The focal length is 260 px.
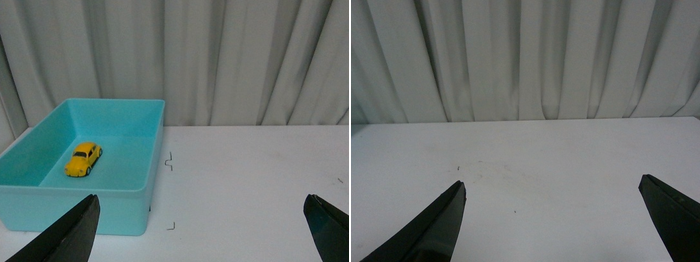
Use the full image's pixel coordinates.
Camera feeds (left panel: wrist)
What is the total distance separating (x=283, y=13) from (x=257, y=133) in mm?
289

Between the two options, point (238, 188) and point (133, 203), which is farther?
point (238, 188)

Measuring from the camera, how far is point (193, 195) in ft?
1.56

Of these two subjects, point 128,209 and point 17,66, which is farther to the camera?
point 17,66

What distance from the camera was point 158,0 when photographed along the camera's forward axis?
1.640 ft

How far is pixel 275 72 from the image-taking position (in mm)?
585

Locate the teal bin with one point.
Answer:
[125, 206]

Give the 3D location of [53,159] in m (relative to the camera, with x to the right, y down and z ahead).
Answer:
(-0.256, 0.061, 0.537)

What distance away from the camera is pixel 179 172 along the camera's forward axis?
534 mm

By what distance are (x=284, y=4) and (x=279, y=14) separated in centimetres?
2.1

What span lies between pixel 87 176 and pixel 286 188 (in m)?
0.40

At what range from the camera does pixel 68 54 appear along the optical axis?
0.54 meters

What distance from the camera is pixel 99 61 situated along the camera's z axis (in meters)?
0.57

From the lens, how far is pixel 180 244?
381 mm

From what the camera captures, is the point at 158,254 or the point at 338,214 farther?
the point at 158,254

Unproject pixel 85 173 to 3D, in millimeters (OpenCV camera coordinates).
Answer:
(-177, 83, 500)

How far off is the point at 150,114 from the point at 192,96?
104mm

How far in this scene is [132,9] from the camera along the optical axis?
50.2 cm
